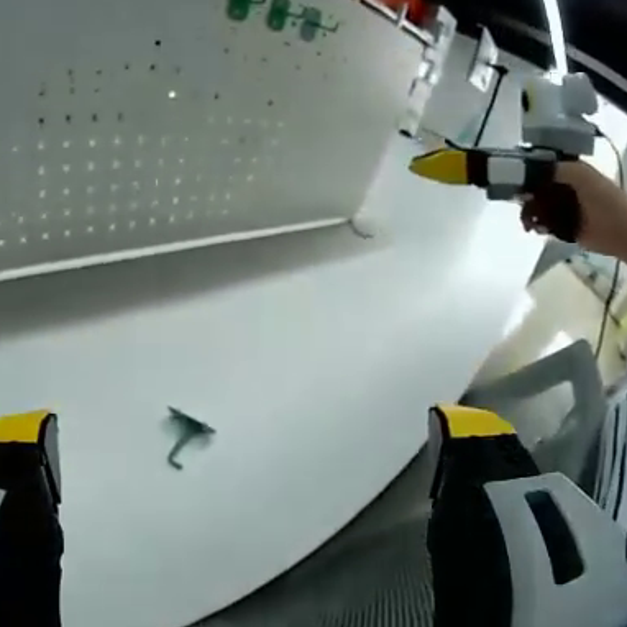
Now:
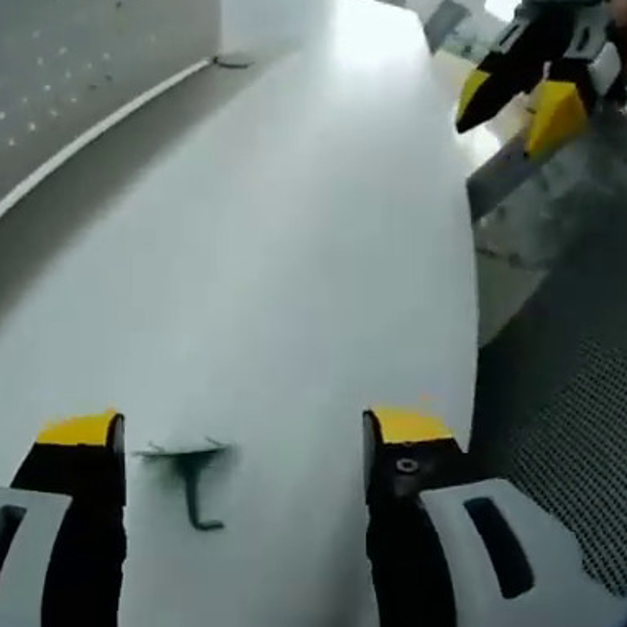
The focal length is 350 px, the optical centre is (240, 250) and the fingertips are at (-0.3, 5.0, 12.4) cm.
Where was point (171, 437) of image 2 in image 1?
[190, 412]
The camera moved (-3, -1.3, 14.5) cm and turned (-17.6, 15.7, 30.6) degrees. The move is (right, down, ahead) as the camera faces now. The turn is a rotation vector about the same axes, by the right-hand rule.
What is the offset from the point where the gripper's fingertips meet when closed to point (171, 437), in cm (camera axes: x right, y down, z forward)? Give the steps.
Same point in image 1: (190, 412)
Lens distortion: large, but it mostly cancels out here
Without the rotation = (190, 412) rotated by (17.6, -15.7, -30.6) degrees = (160, 330)
Parallax in y = 330 − 437 = -107 px
Pixels from centre = 330 − 250 = 80 px
Depth = (focal length × move down − pixels from centre × move ahead) / parallax = (350 × (-1.3) − 80 × 14.5) / (-107) = (-455 − 1160) / (-107) = -1615 / (-107) = 15.1 cm
Right of the camera ≈ -3.3 cm
Down from the camera ≈ 9.1 cm
Offset = (right, down, depth) − fingertips = (-3.3, 9.1, 15.1) − (-0.3, 5.0, 12.4) = (-3.0, 4.1, 2.7) cm
Is that point where the fingertips would close? no
